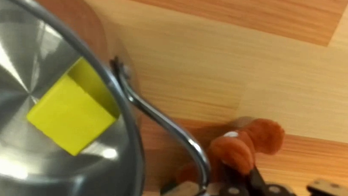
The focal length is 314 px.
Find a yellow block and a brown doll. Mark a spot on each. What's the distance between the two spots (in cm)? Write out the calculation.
Yellow block: pixel (72, 115), depth ≈ 15.8 cm
Brown doll: pixel (234, 154), depth ≈ 15.4 cm
Gap across the image ≈ 8.3 cm
Depth gap = 15.8 - 15.4 = 0.4 cm
Total distance = sqrt(gap across the image^2 + depth gap^2) = sqrt(8.3^2 + 0.4^2) = 8.3 cm
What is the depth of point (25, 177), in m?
0.19
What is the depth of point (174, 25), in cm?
16.4
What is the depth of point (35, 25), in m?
0.15
